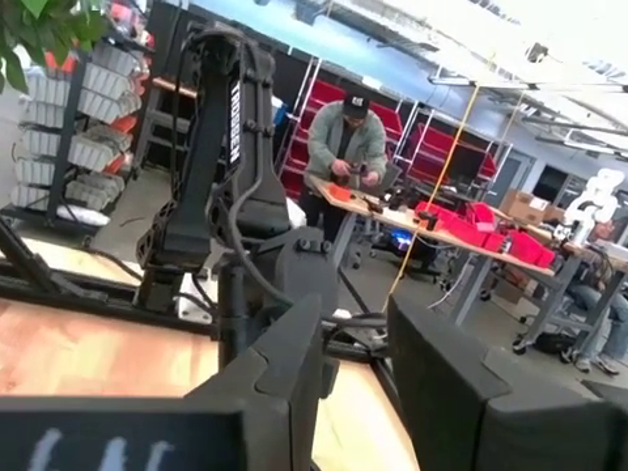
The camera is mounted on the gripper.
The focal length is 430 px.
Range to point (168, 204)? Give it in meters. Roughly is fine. 0.57 meters
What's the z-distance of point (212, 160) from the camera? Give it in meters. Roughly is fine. 0.54 meters
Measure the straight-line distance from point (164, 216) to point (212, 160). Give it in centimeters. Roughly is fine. 10 centimeters
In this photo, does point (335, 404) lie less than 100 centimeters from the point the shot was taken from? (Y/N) Y
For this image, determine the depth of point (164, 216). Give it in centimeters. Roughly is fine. 56 centimeters
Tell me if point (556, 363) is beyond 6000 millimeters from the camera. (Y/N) N
